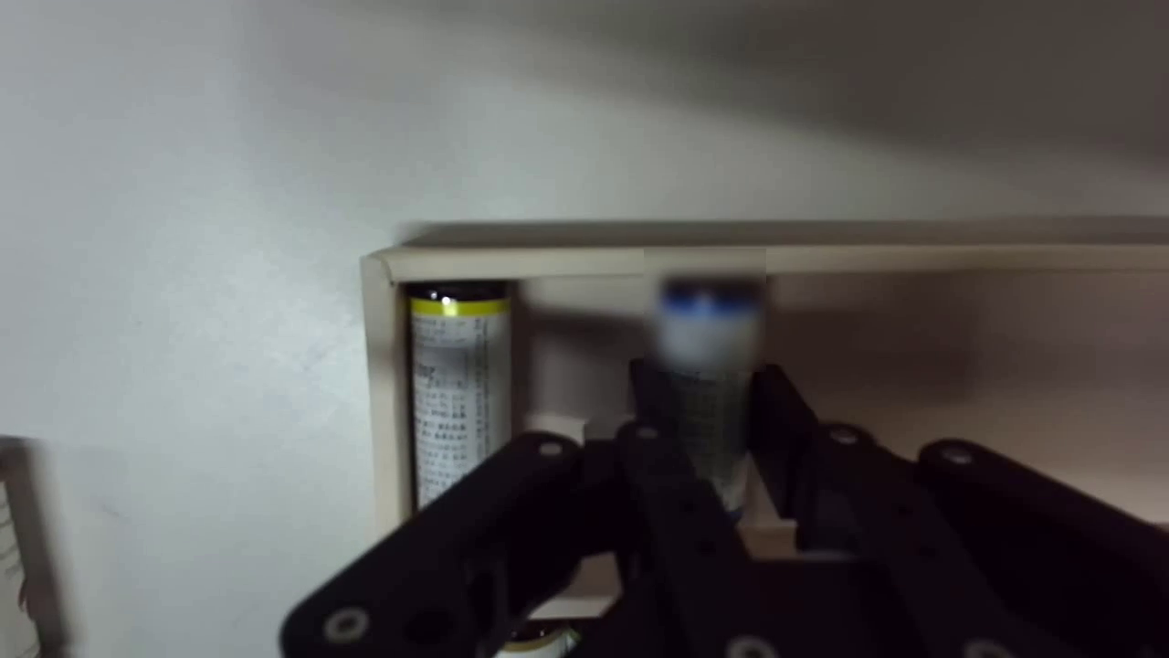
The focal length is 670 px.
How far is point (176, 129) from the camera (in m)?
0.164
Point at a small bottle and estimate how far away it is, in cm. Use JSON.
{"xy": [460, 309], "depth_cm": 15.6}
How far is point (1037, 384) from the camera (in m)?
0.189
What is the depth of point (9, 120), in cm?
16.2
